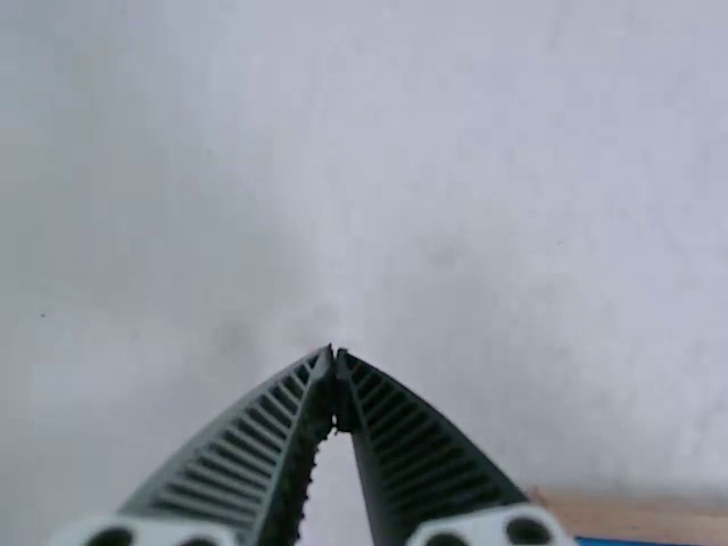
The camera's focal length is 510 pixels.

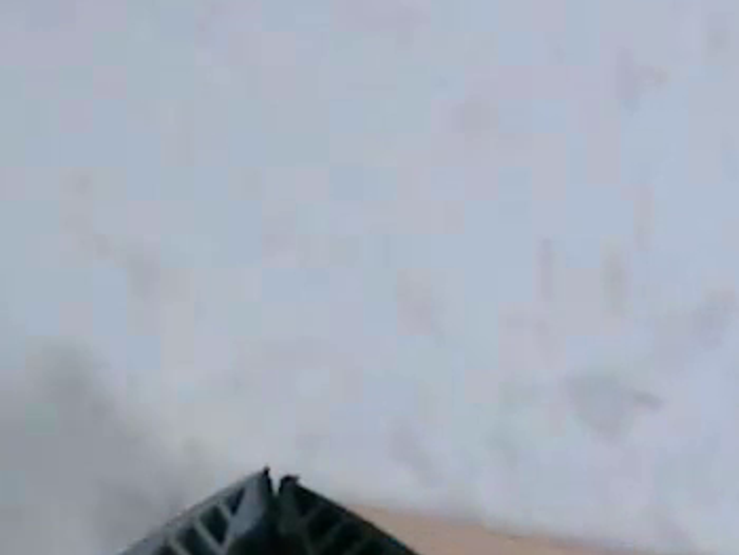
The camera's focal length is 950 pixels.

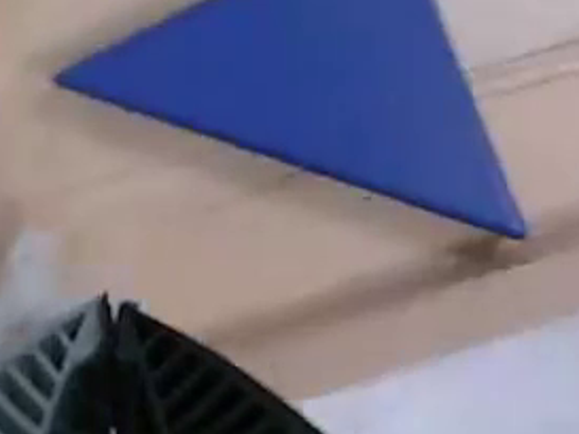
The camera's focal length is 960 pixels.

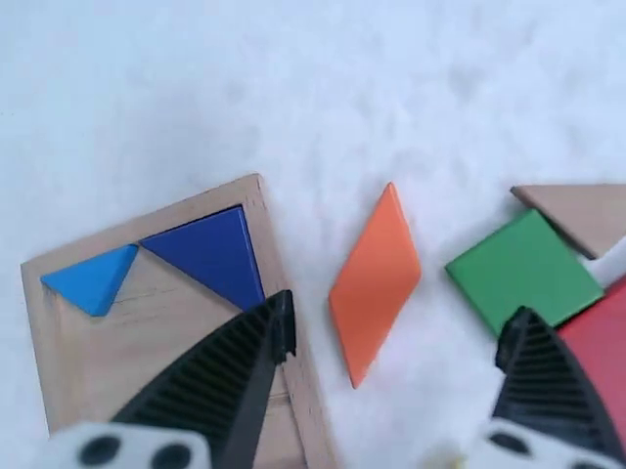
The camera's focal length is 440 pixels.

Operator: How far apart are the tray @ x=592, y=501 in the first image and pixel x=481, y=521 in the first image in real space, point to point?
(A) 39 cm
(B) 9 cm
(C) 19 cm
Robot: B
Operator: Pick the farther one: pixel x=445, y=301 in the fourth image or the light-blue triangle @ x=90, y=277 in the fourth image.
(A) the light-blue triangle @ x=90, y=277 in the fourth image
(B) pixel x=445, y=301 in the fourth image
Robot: A
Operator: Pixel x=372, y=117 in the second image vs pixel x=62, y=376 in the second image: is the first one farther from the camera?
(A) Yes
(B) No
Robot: A
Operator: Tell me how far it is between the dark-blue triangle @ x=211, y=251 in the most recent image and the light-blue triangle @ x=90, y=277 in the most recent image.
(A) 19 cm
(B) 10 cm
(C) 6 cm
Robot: C
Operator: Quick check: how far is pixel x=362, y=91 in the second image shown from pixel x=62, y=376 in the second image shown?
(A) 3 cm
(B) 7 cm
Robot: B
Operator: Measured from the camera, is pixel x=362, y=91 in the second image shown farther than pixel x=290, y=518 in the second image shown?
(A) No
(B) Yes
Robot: B
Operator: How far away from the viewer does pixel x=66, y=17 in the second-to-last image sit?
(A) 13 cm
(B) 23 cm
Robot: A
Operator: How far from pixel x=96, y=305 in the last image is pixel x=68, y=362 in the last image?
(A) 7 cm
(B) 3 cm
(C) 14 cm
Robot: B
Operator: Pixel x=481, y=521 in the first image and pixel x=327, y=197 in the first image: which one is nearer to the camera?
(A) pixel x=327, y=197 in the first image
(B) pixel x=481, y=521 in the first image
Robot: B
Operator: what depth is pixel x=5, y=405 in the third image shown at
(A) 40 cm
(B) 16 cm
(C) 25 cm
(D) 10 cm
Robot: D
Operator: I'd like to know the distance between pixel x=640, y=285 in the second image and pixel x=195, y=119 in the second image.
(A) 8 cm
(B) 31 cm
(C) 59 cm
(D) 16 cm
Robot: A
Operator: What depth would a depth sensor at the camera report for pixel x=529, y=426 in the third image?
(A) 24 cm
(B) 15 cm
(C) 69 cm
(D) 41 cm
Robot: B
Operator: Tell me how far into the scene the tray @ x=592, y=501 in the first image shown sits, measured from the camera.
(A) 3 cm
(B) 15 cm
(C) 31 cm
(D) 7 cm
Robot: B
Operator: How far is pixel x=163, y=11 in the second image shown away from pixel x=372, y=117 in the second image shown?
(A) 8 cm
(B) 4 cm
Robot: B
